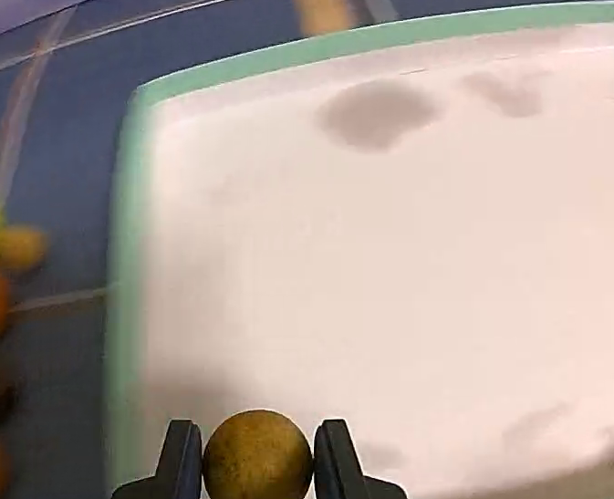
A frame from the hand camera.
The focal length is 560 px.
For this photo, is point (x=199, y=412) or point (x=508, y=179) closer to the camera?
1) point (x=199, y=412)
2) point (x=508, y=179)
1) point (x=199, y=412)
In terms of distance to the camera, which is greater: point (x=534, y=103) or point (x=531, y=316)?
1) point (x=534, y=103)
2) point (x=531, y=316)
1) point (x=534, y=103)
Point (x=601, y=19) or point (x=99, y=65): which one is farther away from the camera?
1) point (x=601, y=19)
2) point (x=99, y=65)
2) point (x=99, y=65)
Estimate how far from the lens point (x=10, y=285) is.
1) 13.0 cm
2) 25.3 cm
2) 25.3 cm
